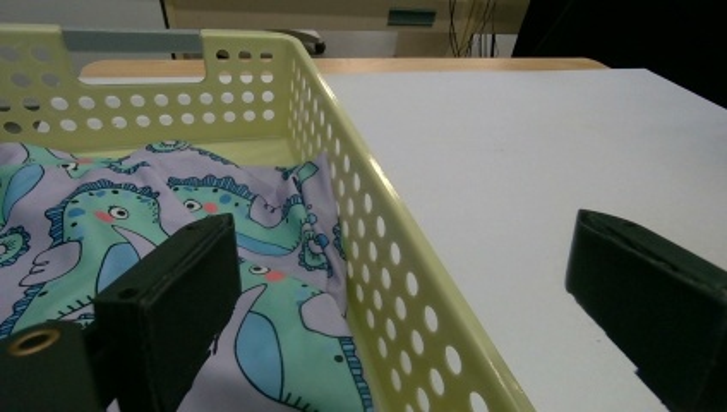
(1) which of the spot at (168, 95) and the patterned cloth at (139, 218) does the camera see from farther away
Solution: The spot at (168, 95) is more distant.
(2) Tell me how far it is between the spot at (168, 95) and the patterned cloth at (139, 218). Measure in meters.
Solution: Around 0.115 m.
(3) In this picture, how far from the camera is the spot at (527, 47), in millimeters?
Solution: Somewhere near 1441 mm.
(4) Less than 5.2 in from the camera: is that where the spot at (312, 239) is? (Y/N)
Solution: N.
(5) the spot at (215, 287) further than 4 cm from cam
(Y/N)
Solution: Y.
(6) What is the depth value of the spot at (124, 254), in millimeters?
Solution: Its depth is about 166 mm.
